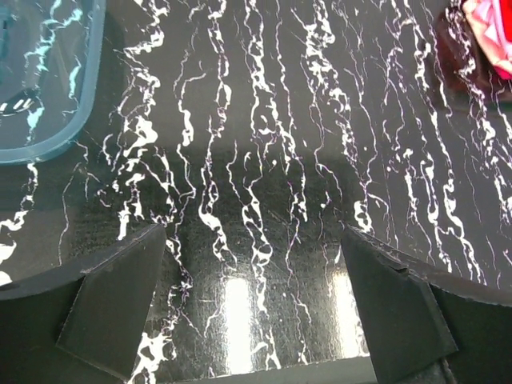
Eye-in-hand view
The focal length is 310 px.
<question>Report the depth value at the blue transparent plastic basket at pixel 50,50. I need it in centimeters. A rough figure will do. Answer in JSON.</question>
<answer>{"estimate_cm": 39}</answer>
